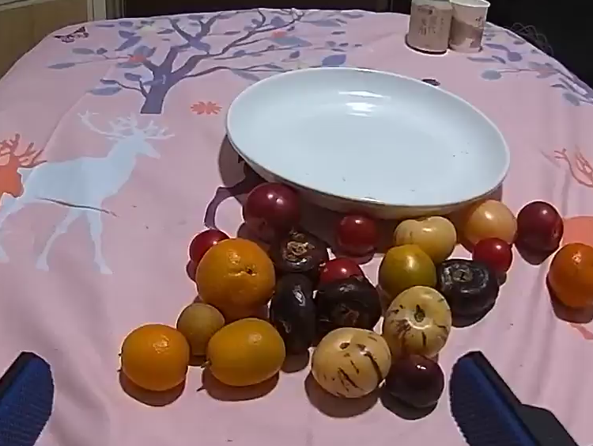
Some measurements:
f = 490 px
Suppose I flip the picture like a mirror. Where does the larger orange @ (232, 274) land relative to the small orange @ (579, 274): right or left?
right
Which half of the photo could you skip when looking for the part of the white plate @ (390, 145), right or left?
left
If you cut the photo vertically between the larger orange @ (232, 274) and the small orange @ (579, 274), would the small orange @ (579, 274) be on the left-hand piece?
no
